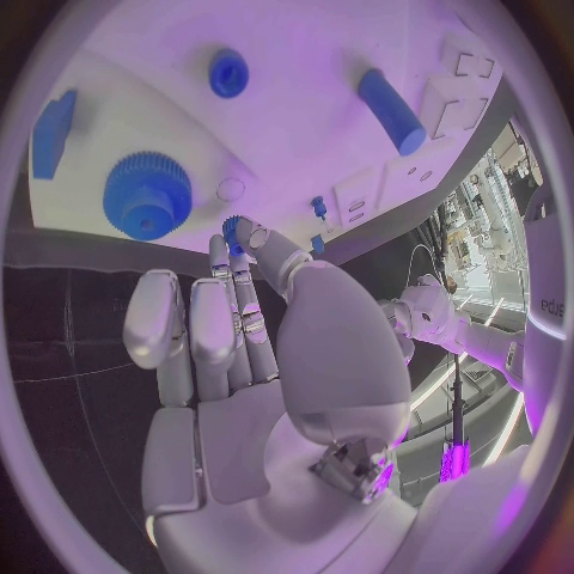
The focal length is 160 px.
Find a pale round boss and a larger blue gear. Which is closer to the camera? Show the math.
Pale round boss: pixel (230, 190), depth ≈ 11.8 cm
Larger blue gear: pixel (147, 195), depth ≈ 6.7 cm
Comparison: 6.7 < 11.8
Answer: larger blue gear
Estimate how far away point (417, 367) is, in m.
0.990
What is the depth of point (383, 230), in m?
0.394
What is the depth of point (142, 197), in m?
0.065
